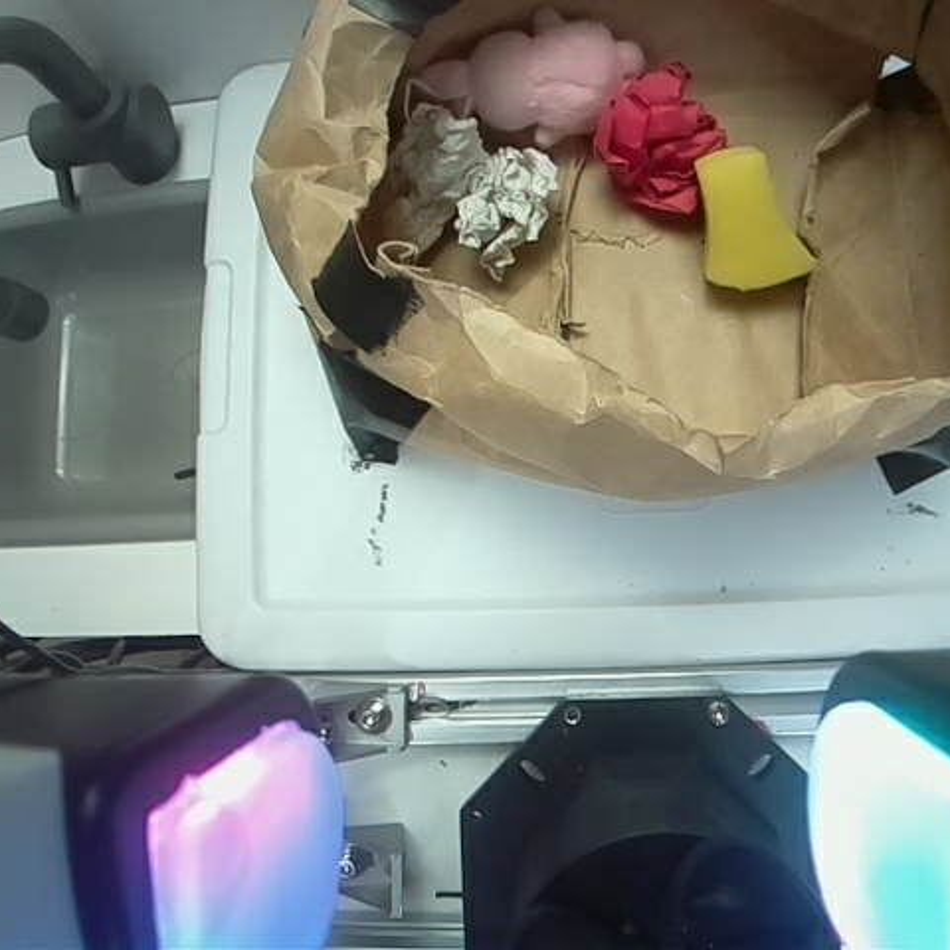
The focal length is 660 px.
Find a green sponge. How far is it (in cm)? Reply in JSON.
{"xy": [753, 220], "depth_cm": 25.8}
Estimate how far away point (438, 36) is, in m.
0.264
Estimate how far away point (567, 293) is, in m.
0.288
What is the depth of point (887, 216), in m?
0.289
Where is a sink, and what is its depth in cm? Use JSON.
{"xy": [74, 375], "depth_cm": 39.5}
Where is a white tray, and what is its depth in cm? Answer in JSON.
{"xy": [646, 574], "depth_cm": 28.9}
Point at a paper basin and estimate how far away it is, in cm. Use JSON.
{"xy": [606, 426], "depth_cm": 17.2}
